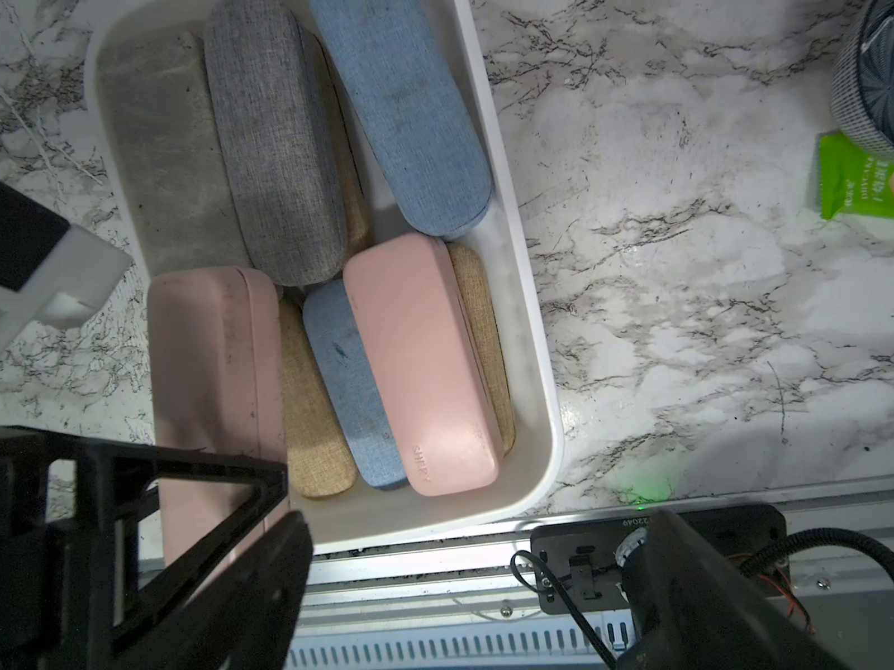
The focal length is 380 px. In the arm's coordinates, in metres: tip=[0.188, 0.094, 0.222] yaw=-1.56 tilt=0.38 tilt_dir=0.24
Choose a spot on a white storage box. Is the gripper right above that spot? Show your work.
White storage box: at (367, 517)
Spot straight below the gripper: (506, 375)
Gap right in the image ~ -0.100 m
Gap up in the image ~ -0.097 m
Image right, in the arm's axes = (cos(yaw), sin(yaw)) = (cos(-1.56), sin(-1.56)) = (0.011, -1.000)
Image up, in the arm's axes = (-sin(yaw), cos(yaw)) = (1.000, 0.011)
Move = gap right * image right + gap up * image up = -0.100 * (0.011, -1.000) + (-0.097) * (1.000, 0.011) = (-0.098, 0.099) m
Target = tip + move = (0.188, 0.094) + (-0.098, 0.099) = (0.090, 0.193) m
Length of the move = sqrt((-0.098)**2 + 0.099**2) = 0.139 m
Lined up (within 0.02 m)? 0.139 >= 0.02, so no
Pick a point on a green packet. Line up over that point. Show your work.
Green packet: at (870, 187)
Spot straight below the gripper: (506, 375)
Gap right in the image ~ 0.246 m
Gap up in the image ~ 0.126 m
Image right, in the arm's axes = (cos(yaw), sin(yaw)) = (cos(-1.56), sin(-1.56)) = (0.011, -1.000)
Image up, in the arm's axes = (-sin(yaw), cos(yaw)) = (1.000, 0.011)
Move = gap right * image right + gap up * image up = 0.246 * (0.011, -1.000) + 0.126 * (1.000, 0.011) = (0.129, -0.245) m
Target = tip + move = (0.188, 0.094) + (0.129, -0.245) = (0.317, -0.151) m
Length of the move = sqrt(0.129**2 + (-0.245)**2) = 0.277 m
Lined up before the move (within 0.02 m)? 0.277 >= 0.02, so no
